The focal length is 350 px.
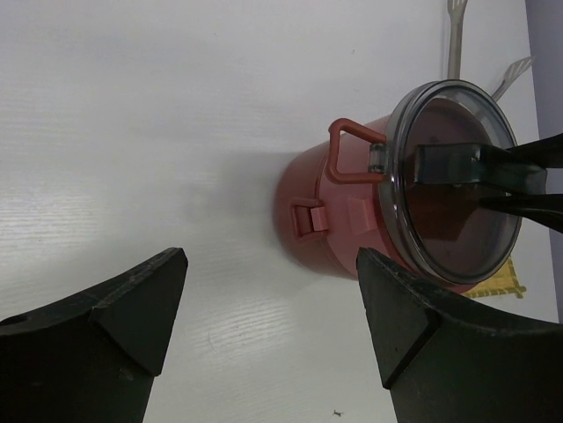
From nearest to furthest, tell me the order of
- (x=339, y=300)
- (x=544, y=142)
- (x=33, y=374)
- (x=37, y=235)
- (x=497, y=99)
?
1. (x=33, y=374)
2. (x=544, y=142)
3. (x=37, y=235)
4. (x=339, y=300)
5. (x=497, y=99)

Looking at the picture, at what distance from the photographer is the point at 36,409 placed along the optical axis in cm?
6.7

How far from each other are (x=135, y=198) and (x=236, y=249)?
0.104m

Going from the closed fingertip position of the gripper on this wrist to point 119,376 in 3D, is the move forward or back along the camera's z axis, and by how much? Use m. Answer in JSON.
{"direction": "back", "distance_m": 0.055}

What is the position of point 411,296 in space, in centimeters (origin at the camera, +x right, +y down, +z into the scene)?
(3.5, 2.2, 9.4)

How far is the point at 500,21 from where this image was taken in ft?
1.985

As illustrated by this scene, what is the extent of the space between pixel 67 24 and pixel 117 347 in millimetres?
303

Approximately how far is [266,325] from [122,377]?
26.6 centimetres

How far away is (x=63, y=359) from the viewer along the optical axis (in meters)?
0.071

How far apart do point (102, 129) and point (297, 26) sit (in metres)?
0.247

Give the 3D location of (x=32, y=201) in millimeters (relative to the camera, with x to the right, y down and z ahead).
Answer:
(-194, -12, 264)

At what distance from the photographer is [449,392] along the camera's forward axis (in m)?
0.074

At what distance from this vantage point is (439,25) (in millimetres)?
522

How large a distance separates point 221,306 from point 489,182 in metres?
0.247

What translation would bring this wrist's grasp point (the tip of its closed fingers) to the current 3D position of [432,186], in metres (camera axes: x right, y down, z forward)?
(0.100, -0.035, 0.068)

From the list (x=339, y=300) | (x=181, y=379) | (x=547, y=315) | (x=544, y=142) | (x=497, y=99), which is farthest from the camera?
(x=547, y=315)

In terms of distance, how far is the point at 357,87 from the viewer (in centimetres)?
43.4

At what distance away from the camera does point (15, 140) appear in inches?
10.25

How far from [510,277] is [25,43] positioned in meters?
0.670

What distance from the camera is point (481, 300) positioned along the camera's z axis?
0.527 meters

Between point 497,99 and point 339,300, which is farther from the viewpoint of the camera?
point 497,99

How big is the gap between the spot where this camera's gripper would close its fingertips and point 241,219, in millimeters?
201

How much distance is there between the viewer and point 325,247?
0.942 ft

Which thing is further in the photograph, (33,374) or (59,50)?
(59,50)

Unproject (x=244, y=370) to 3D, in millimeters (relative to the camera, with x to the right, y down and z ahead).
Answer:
(-39, 152, 338)

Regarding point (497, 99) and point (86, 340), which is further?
point (497, 99)

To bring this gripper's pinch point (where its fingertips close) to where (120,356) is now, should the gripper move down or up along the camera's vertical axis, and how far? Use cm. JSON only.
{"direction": "down", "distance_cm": 2.3}
